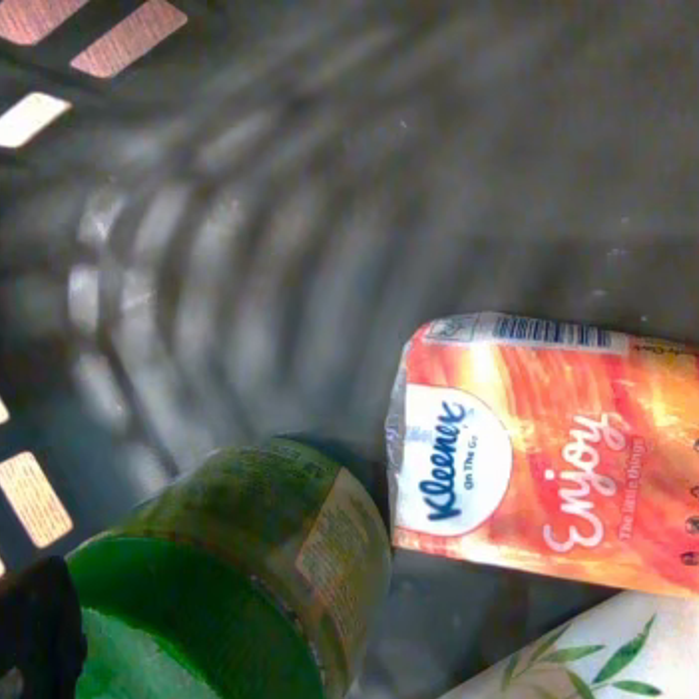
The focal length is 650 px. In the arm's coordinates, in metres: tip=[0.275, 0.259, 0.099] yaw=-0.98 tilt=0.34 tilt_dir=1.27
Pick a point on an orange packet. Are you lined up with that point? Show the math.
Orange packet: pixel (572, 429)
Spot straight below the gripper: (450, 463)
Error right in the picture ≈ 0.026 m
Error up in the picture ≈ 0.010 m
Picture right, in the arm's axes = (cos(yaw), sin(yaw)) = (cos(-0.98), sin(-0.98)) = (0.557, -0.830)
Picture up, in the arm's axes = (-sin(yaw), cos(yaw)) = (0.830, 0.557)
Move = error right × picture right + error up × picture up = 0.026 × (0.557, -0.830) + 0.010 × (0.830, 0.557) = (0.023, -0.016) m
Target = tip + move = (0.275, 0.259) + (0.023, -0.016) = (0.298, 0.243) m
Length of the move = √(0.023² + (-0.016)²) = 0.028 m
Lined up (within 0.02 m)? 0.028 ≥ 0.02, so no
